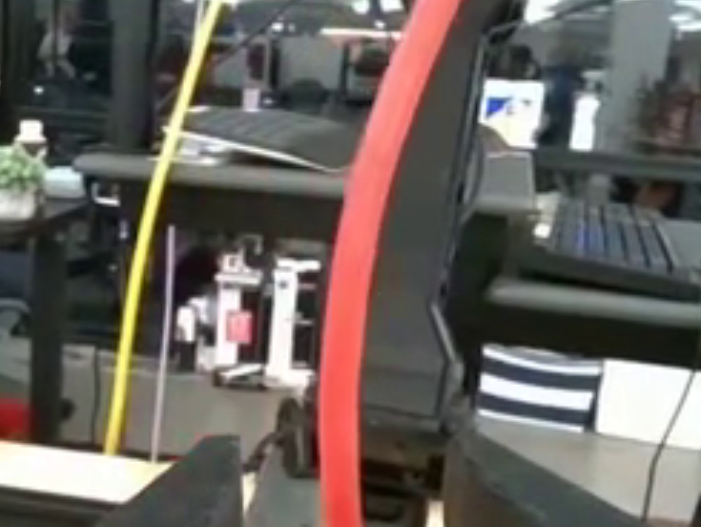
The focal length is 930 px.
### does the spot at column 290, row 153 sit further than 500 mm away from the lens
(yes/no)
yes

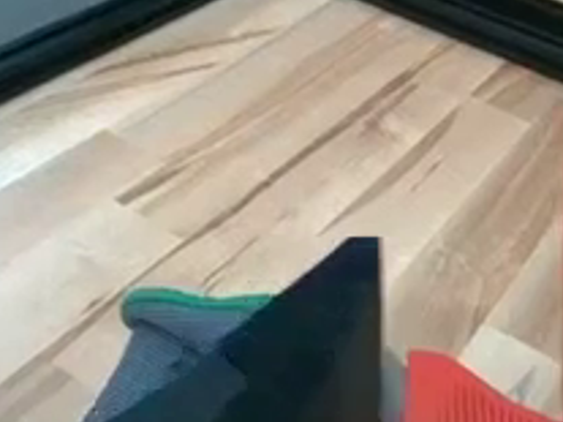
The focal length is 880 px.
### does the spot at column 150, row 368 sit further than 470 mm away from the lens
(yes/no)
no

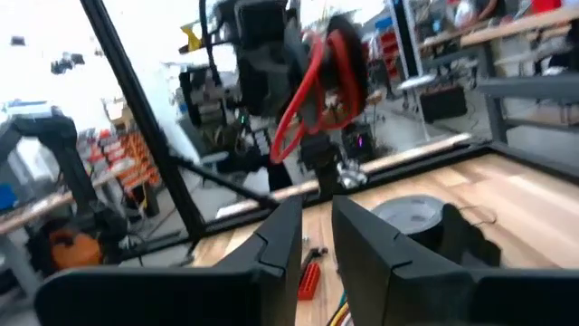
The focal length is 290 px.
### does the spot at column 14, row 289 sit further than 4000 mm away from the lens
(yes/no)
no

